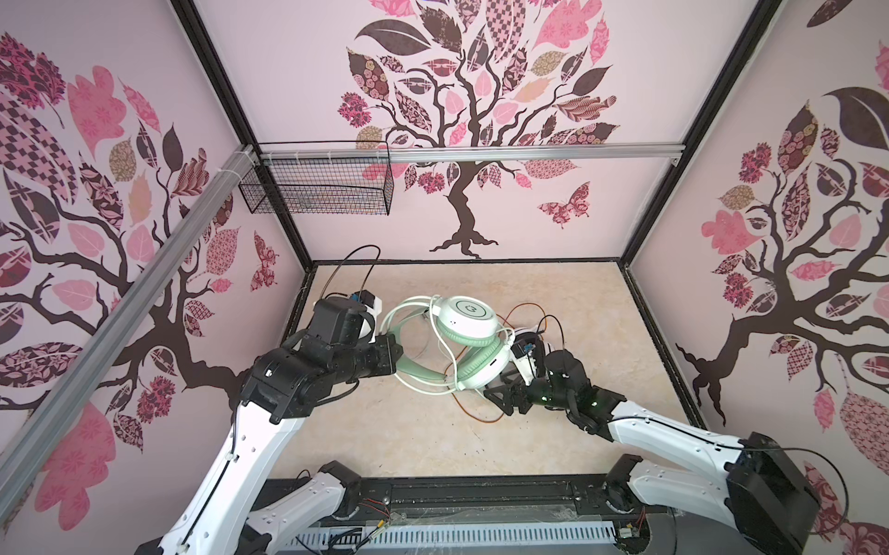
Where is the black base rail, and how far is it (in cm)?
(504, 500), 76.8 cm
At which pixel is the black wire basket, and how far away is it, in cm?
(354, 187), 80.7 cm
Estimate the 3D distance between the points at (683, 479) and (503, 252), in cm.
86.5
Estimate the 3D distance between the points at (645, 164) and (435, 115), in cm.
64.4
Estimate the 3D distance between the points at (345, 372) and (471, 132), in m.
0.73
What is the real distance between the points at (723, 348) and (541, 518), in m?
0.61
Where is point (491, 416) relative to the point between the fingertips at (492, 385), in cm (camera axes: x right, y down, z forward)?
0.8, 10.3, 7.8
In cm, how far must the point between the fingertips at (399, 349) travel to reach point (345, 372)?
17.8
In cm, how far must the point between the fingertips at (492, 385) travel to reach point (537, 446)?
20.1
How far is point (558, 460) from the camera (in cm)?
81.3
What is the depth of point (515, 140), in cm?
93.6
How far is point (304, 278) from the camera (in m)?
1.25
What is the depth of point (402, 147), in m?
0.94
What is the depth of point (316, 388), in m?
0.41
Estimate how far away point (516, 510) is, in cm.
74.5
